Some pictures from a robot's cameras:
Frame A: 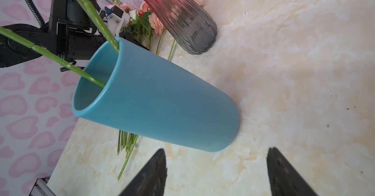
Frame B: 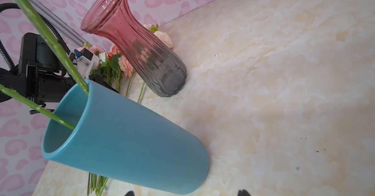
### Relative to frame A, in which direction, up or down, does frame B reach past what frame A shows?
Up.

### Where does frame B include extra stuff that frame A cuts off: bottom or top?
Top.

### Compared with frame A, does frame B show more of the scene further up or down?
Up.

